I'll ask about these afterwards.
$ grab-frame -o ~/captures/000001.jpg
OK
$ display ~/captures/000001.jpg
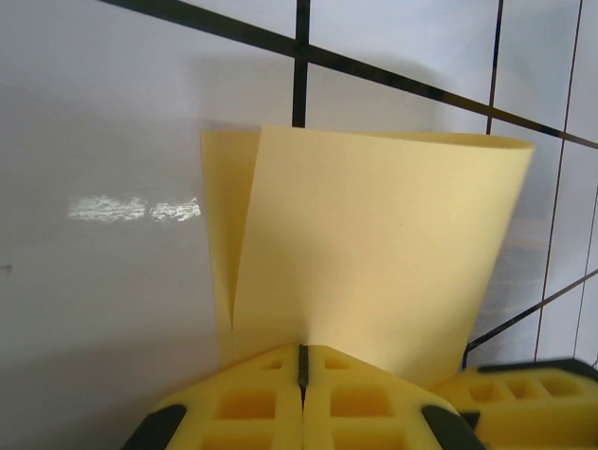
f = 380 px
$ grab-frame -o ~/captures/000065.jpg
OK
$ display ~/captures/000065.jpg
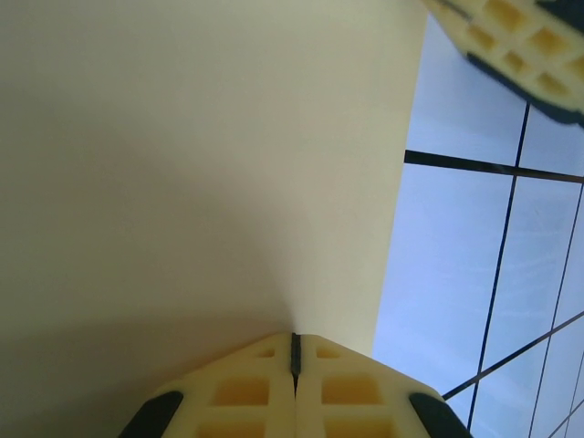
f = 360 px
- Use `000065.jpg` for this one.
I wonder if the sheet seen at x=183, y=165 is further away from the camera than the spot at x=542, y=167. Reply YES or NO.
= NO
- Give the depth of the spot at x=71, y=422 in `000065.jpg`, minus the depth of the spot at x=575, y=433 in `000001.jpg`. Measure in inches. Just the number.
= -1.8
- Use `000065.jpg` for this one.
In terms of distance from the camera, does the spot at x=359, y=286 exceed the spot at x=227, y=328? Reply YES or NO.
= YES
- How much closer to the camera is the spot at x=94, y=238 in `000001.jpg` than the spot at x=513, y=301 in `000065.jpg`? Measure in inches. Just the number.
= 4.9
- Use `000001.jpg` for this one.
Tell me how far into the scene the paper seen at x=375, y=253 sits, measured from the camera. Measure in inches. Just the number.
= 3.9
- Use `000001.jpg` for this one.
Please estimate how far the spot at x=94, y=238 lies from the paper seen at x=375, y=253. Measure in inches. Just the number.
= 2.6
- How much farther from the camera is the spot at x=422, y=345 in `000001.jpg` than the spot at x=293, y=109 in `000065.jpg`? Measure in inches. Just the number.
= 1.5
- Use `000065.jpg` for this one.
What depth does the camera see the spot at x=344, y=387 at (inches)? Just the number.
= 2.8
